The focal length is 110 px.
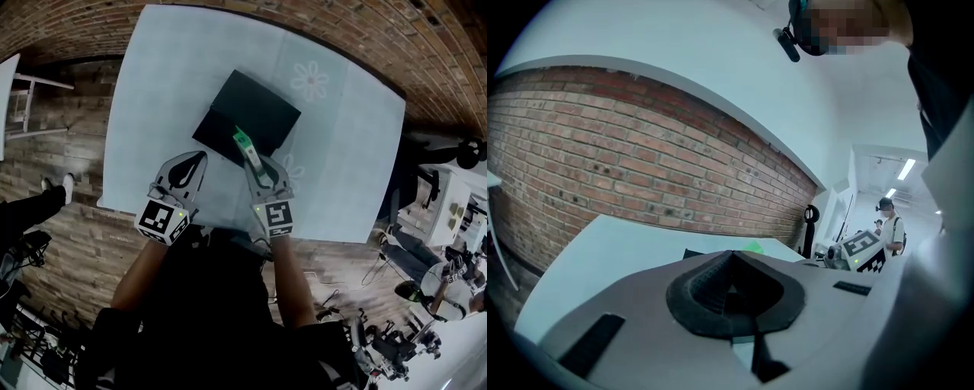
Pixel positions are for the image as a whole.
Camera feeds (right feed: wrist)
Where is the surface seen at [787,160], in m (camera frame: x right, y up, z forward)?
(0.462, 0.273, 0.871)

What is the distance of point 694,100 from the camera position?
1.514 feet

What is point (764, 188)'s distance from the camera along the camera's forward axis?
807 millimetres

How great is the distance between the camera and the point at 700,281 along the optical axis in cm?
6.1

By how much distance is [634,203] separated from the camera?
440 mm

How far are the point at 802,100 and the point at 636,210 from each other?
4.211 ft

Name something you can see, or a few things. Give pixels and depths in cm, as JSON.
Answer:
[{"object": "brick wall", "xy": [640, 160], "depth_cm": 42.0}]

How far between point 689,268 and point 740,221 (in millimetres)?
711

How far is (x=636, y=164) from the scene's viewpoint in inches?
16.38

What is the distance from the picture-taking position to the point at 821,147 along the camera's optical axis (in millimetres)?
900

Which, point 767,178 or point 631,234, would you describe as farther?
point 767,178

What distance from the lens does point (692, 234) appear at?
0.562 m

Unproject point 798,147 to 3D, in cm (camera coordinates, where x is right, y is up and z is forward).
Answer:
(46.4, 32.1, 70.2)

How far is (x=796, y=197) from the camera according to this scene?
3.460ft

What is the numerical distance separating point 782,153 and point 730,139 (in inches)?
15.78

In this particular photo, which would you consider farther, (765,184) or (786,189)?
(786,189)

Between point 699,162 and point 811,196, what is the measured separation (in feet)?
4.391

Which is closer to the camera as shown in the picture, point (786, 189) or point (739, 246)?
point (739, 246)
